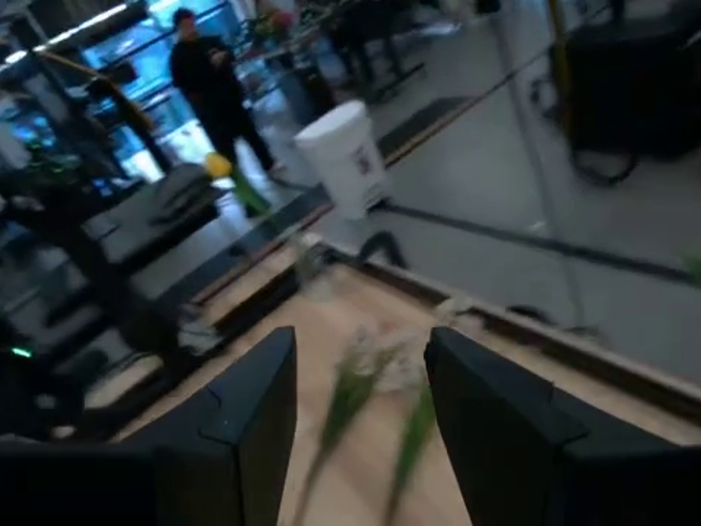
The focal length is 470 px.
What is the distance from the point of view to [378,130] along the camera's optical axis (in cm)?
414.0

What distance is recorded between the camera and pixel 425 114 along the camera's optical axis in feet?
13.065

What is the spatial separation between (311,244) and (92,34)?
4.759m

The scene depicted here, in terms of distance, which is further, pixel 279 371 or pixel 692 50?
pixel 692 50

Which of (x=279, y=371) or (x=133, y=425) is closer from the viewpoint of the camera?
(x=279, y=371)

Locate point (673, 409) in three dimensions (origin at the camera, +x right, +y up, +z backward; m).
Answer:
(0.313, -0.143, -0.476)

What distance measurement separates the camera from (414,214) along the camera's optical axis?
2.781 meters

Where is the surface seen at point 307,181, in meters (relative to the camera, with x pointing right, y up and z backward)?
(-0.356, 0.657, -3.850)

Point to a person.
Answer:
(209, 73)

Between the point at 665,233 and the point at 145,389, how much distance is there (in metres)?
1.896

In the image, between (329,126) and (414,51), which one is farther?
(414,51)

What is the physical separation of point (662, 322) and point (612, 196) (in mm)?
785

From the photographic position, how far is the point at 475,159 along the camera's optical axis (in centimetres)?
300.7

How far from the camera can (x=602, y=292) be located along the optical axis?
5.752 ft

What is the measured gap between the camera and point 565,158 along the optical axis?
101.55 inches

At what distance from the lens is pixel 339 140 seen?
8.905ft

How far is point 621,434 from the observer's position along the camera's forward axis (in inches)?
2.46

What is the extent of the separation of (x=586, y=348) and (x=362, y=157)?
2.394 m
